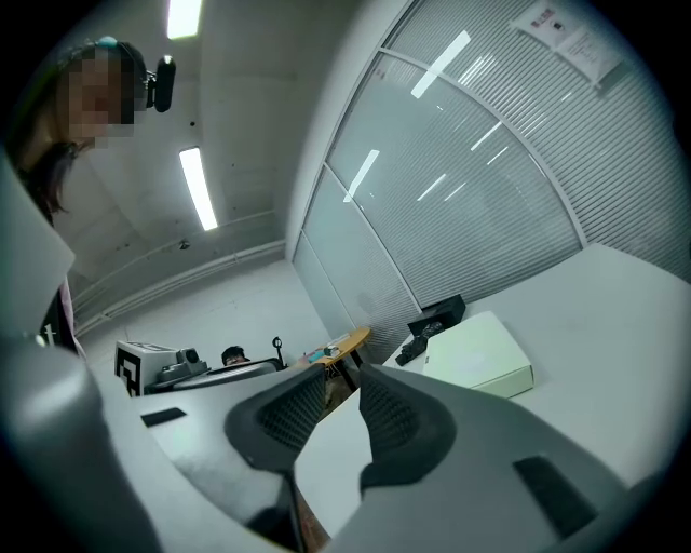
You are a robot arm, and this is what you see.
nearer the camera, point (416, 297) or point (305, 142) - point (416, 297)
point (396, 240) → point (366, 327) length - 101cm
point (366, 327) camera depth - 170cm
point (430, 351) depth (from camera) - 45cm
